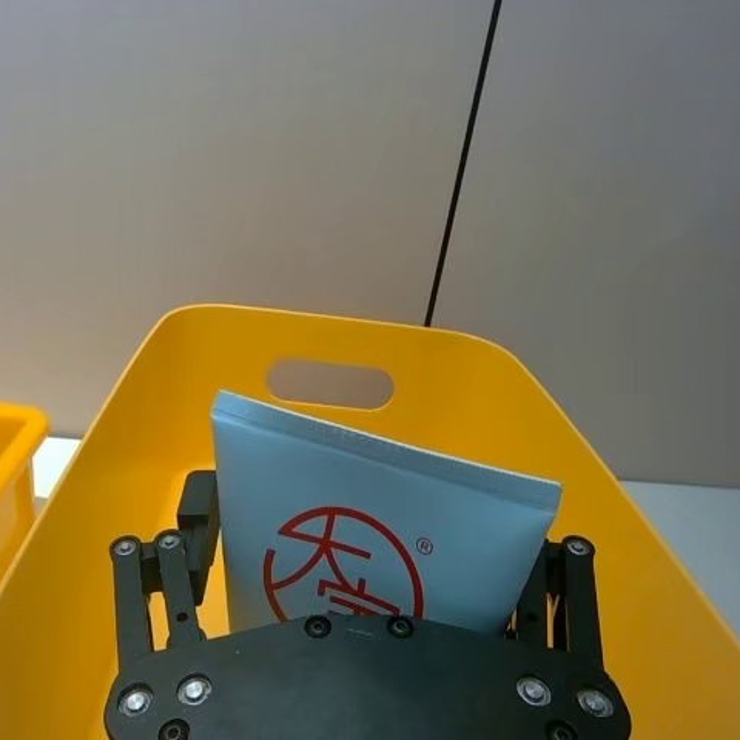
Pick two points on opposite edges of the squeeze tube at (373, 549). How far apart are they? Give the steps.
Real size ≈ 7.2 cm
Edges: (221, 507), (521, 590)
Size in pixels = √((521 − 221)² + (590 − 507)²) = 311 px
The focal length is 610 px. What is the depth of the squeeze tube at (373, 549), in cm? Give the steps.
Depth = focal length × real size / size in pixels = 610 × 7.2 / 311 = 14.1 cm
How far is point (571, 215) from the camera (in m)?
0.371
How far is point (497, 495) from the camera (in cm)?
13.1
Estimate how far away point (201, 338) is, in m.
0.357
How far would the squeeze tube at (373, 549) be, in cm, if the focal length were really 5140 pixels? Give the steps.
Depth = focal length × real size / size in pixels = 5140 × 7.2 / 311 = 119.0 cm
